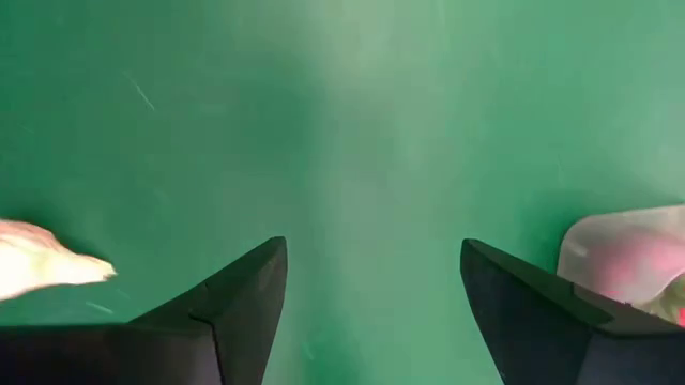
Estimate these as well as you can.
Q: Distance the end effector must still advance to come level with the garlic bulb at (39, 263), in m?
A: 0.075m
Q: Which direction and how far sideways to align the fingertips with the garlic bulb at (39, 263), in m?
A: left by 0.185m
